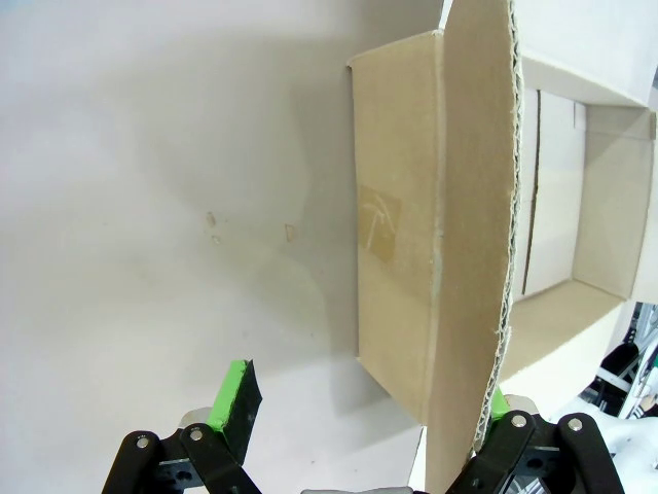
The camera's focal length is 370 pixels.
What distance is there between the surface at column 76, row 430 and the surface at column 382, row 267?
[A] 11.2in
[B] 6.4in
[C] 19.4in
[A]
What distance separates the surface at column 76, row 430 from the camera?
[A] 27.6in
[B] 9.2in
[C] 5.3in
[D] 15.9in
[B]
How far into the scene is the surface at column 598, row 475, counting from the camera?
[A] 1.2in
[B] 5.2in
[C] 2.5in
[C]
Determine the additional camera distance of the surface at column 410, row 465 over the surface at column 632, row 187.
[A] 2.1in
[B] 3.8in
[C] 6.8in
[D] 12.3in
[B]
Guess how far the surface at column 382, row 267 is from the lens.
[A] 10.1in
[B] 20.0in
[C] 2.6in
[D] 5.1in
[A]
